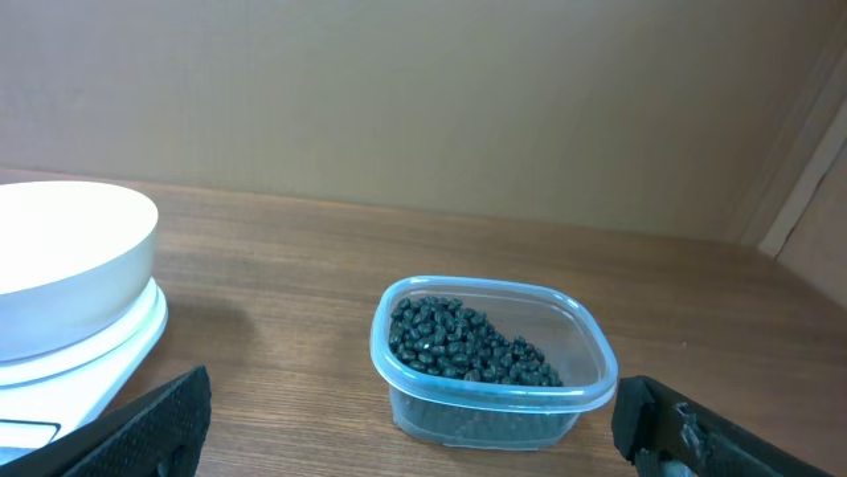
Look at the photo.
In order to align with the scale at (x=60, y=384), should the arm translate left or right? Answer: Looks like left.
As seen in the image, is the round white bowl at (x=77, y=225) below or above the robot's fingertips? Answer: The round white bowl at (x=77, y=225) appears above the robot's fingertips in the image.
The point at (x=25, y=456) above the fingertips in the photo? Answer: No.
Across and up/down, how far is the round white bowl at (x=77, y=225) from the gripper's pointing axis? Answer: It's 28.9 cm to the left and 6.8 cm down.
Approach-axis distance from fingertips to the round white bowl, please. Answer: Approximately 25.4 cm.
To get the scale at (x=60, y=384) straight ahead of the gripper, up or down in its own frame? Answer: In the gripper frame, pointing straight at the scale at (x=60, y=384) requires the gripper to move down.
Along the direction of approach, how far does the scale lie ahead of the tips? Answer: The scale: 13.3 cm.
